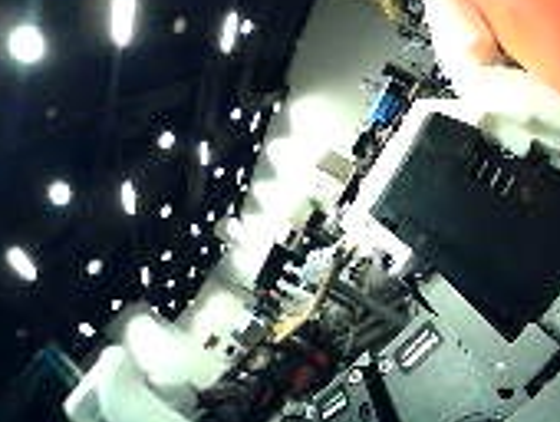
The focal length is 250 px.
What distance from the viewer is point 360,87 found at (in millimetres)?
4975

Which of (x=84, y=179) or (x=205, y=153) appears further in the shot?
(x=205, y=153)

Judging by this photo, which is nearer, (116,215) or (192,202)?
(116,215)

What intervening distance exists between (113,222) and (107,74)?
8.360 ft

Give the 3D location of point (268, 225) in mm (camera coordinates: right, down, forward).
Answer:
(-354, 454, 7580)

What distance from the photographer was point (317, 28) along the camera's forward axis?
4935mm

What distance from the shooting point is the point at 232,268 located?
314.67 inches

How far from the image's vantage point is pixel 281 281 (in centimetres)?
168.6

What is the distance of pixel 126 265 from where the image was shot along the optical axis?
499.3 cm

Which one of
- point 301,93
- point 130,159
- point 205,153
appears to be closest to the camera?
point 130,159

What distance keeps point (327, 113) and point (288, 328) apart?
5138 mm

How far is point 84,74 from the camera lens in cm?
220.5

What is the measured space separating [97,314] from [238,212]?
4983 millimetres

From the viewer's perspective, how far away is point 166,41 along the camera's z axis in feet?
9.67

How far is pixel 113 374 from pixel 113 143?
386.8 centimetres

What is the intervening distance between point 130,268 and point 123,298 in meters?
1.00

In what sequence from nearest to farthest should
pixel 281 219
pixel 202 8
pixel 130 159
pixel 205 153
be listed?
1. pixel 202 8
2. pixel 130 159
3. pixel 205 153
4. pixel 281 219

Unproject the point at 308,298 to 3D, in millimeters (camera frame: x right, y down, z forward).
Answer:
(178, 583, 1624)

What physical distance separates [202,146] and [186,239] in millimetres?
2888

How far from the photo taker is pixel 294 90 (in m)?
5.90

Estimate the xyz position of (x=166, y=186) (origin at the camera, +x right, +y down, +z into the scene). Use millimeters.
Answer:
(-2332, -470, 4902)

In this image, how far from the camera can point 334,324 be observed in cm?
338.8

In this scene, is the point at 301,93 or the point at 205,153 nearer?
the point at 205,153
